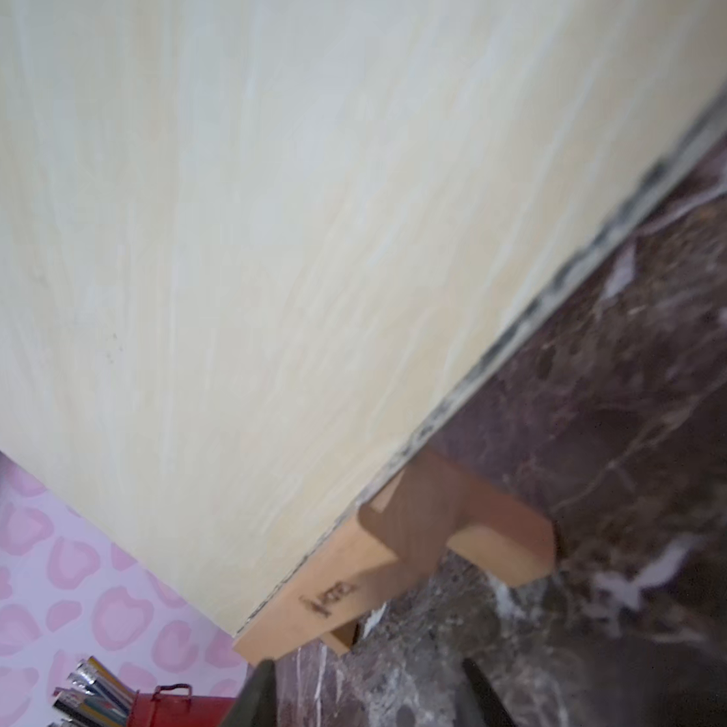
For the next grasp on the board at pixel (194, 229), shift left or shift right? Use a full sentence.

Relative to my fingers, the board is on my left.

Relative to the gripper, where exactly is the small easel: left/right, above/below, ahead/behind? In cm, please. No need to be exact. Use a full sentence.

In the tool frame, the small easel is offset from the fingertips by 0 centimetres to the left, 2 centimetres up and 0 centimetres forward.

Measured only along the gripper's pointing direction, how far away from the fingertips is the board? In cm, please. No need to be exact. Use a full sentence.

The approach-axis offset between the TCP and the board is 2 centimetres.

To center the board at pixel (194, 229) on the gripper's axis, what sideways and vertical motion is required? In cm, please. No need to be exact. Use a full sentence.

The sideways and vertical offset from the gripper's axis to the board at pixel (194, 229) is 3 centimetres to the left and 8 centimetres up.

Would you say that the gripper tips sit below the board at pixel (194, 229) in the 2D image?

Yes.

